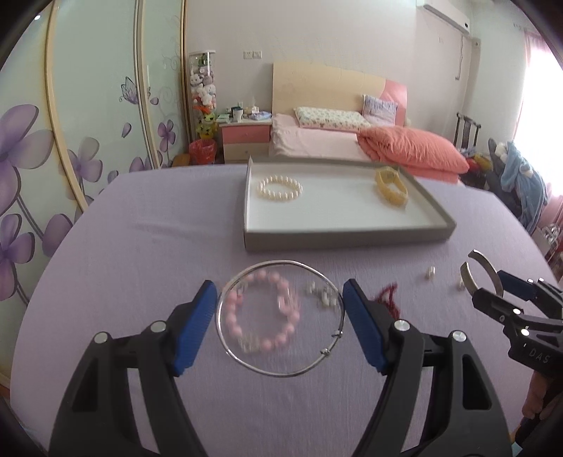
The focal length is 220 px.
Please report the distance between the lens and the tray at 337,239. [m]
0.253 metres.
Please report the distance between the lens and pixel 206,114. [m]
1.772 metres.
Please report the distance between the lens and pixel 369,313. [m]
0.078 metres.
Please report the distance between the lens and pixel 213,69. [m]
1.581 metres.
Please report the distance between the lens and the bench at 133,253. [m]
0.243 metres.
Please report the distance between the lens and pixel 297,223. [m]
0.301 metres.
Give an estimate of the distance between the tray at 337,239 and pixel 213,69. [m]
2.166 metres.
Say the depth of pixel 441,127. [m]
2.053 metres.
